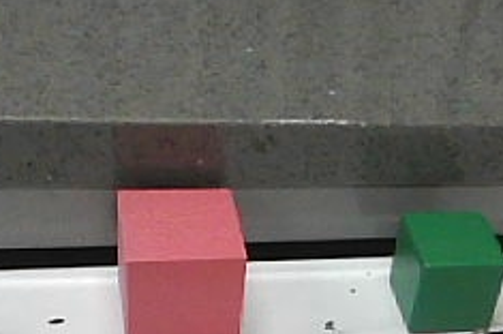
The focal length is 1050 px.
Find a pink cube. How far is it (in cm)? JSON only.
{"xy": [180, 240], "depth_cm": 52.1}
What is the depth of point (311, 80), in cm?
59.2
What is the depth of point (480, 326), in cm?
59.0
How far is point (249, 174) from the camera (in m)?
0.574
